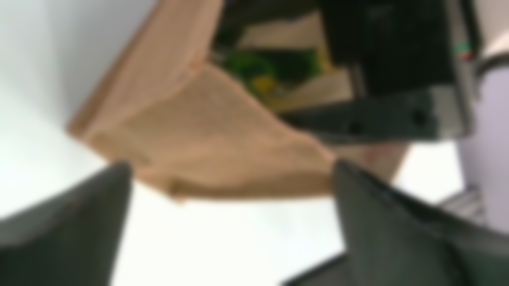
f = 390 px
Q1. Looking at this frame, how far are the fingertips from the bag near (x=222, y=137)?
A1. Close to 8.8 centimeters.

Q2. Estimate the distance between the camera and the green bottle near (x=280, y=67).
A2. Around 36.2 centimeters.

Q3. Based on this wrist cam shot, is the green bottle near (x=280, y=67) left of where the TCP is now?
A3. No.

